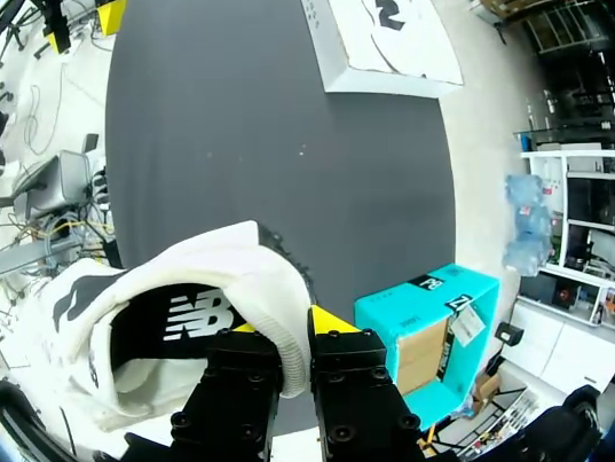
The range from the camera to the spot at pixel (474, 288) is 0.382 meters.
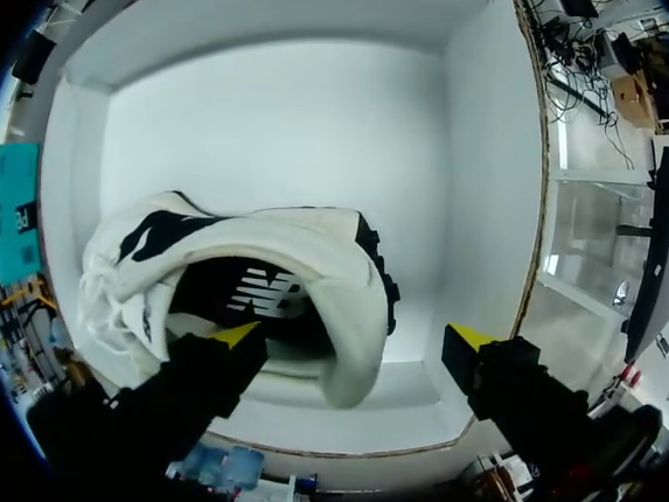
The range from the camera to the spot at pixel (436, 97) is 0.154 meters.
